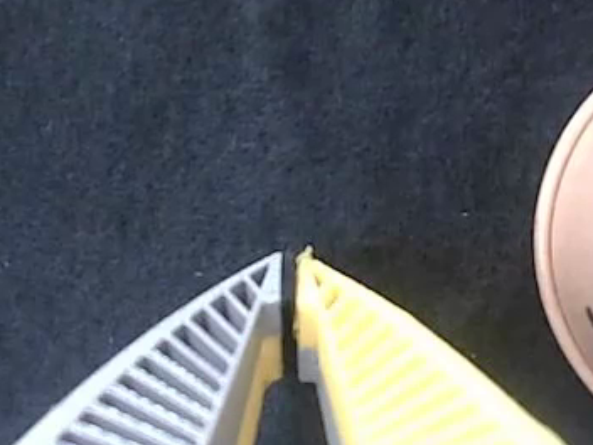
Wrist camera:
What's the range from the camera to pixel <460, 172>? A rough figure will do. In this image, the depth of pixel <460, 172> is roughly 5 in.
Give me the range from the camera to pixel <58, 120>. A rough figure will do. The depth of pixel <58, 120> is 6 in.
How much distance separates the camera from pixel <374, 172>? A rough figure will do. In camera coordinates, pixel <374, 172> has a depth of 5 in.
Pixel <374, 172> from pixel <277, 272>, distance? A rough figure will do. Pixel <277, 272> lies at a distance from pixel <374, 172> of about 1 in.
